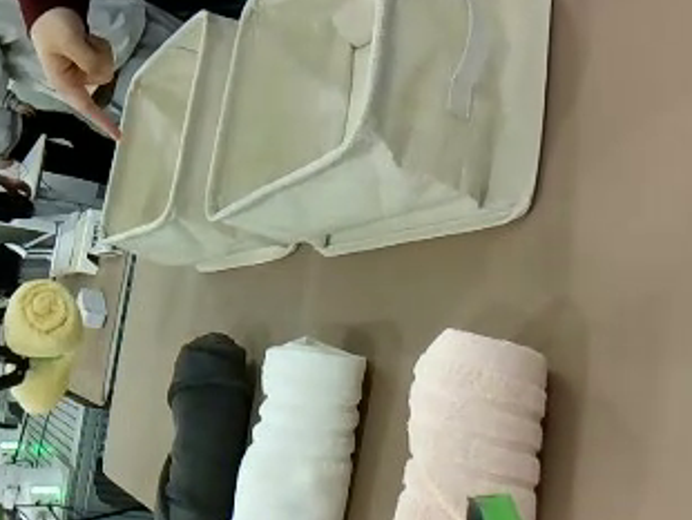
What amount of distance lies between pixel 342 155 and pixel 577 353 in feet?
0.582

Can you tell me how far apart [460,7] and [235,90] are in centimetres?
27.3

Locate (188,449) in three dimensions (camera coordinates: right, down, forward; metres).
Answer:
(-0.150, 0.183, 0.758)

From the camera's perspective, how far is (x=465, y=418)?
0.436 m

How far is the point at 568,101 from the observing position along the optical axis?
505 mm

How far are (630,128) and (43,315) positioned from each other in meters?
0.664

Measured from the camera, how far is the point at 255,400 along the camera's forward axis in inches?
31.34

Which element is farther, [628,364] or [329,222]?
[329,222]

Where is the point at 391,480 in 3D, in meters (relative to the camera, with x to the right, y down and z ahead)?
(0.035, 0.160, 0.578)

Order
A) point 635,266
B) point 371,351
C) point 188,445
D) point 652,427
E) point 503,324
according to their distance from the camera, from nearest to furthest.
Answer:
1. point 652,427
2. point 635,266
3. point 503,324
4. point 371,351
5. point 188,445

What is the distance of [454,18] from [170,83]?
534 mm

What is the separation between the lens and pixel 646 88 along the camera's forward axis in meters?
0.448

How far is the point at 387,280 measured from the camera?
0.645m

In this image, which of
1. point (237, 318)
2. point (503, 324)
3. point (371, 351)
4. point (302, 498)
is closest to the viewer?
point (503, 324)

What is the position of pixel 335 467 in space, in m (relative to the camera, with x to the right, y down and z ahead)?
(-0.006, 0.154, 0.592)

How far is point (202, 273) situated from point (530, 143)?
588 mm

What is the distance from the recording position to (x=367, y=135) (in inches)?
17.87

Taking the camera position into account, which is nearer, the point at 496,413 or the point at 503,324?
the point at 496,413

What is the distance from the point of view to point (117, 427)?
1.183 m

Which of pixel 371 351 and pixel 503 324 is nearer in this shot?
pixel 503 324

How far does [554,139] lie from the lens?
0.509 m

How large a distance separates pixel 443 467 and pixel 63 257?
248.3 cm

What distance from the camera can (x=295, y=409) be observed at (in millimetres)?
585
